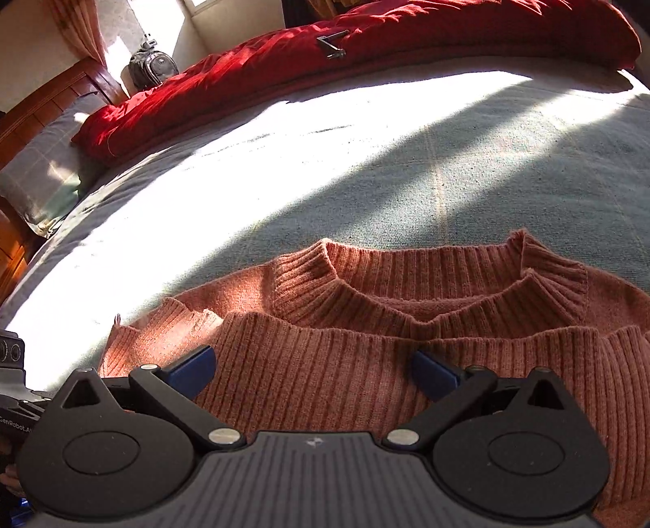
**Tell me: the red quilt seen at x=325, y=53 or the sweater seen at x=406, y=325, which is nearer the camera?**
the sweater

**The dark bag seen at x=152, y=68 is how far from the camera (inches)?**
47.5 inches

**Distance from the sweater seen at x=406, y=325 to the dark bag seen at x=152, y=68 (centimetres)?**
187.9 centimetres

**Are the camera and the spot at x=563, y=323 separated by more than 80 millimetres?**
yes

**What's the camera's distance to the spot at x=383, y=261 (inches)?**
7.1 inches

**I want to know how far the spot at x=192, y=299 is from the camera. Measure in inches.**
8.8 inches

